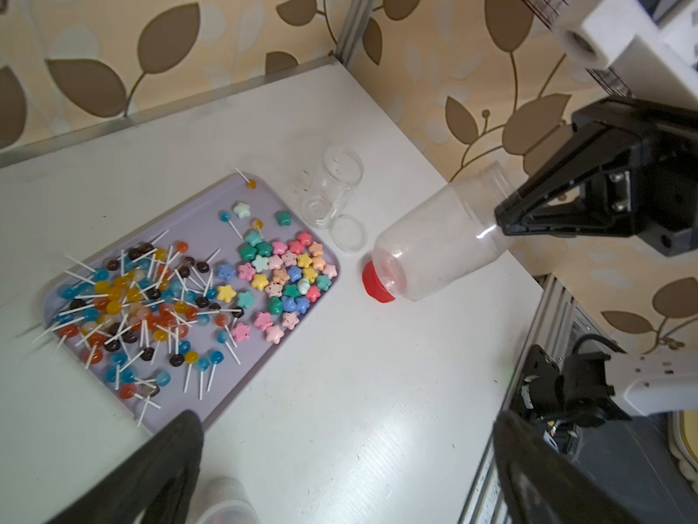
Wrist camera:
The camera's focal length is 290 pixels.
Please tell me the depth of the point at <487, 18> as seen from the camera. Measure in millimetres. 543 millimetres
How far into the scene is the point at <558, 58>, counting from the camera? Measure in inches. 20 inches
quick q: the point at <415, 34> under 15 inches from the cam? no
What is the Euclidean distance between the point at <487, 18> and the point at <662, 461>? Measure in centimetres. 90 centimetres
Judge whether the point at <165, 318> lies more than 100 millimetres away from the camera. yes
